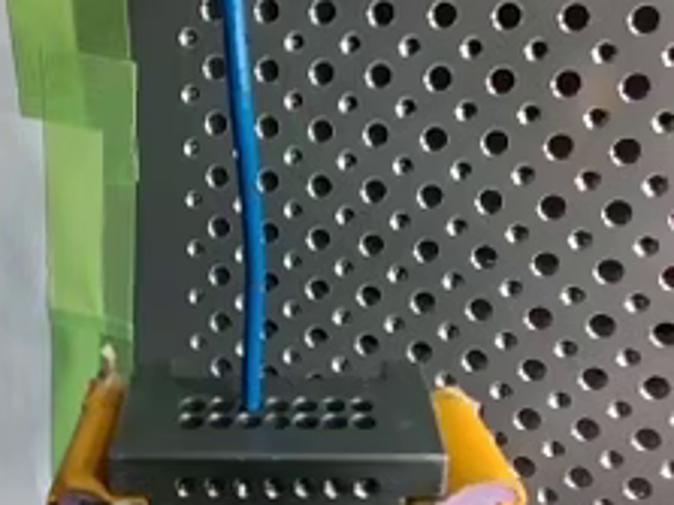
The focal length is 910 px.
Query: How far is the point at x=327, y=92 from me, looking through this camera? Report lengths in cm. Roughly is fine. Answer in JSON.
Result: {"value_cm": 32}
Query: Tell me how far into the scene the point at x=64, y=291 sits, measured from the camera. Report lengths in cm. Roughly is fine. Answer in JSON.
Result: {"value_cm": 38}
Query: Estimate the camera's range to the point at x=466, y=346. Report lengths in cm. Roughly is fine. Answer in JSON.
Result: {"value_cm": 34}
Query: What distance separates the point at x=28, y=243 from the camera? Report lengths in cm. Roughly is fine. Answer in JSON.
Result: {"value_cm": 38}
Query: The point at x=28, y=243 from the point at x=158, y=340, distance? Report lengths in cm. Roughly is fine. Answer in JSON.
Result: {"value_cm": 7}
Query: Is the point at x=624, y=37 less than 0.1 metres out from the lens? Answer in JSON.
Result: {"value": false}
